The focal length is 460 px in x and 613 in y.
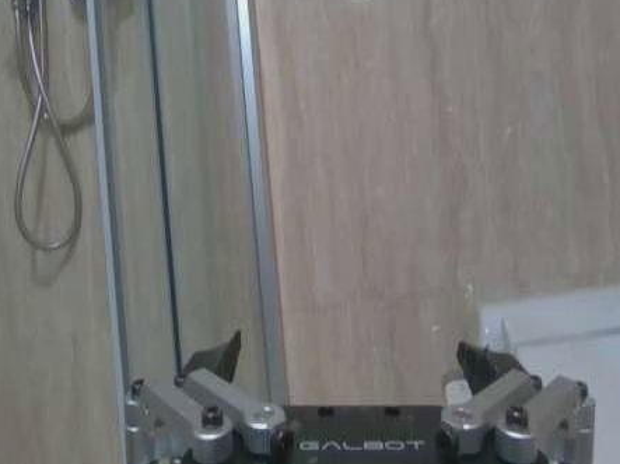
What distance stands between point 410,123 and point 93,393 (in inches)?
31.30

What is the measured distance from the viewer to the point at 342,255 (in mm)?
894

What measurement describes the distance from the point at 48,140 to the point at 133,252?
65.2 centimetres

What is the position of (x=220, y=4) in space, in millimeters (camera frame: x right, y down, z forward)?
(-177, -336, 891)

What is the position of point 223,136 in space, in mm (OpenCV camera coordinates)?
(-163, -135, 854)

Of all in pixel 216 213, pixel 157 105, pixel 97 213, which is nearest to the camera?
pixel 157 105

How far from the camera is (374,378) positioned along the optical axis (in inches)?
34.12

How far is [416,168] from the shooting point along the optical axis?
2.873ft

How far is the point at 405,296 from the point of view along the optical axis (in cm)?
86.5

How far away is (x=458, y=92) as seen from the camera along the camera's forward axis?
86.7 cm

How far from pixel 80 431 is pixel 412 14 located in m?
0.961

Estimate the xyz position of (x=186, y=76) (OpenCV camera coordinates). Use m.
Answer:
(-0.184, -0.175, 0.681)

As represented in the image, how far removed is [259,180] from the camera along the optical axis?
36.11 inches

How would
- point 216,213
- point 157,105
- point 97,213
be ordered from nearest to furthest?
point 157,105 < point 216,213 < point 97,213

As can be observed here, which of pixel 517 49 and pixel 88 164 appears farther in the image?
pixel 88 164

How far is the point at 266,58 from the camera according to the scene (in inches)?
37.13

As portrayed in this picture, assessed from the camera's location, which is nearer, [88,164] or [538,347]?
[538,347]

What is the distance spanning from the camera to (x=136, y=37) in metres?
0.531

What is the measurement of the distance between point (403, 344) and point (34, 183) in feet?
2.747

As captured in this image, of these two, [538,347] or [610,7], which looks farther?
[610,7]

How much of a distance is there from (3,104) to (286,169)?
66.5 centimetres

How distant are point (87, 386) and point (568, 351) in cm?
93.3

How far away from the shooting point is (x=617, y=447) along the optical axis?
18.64 inches
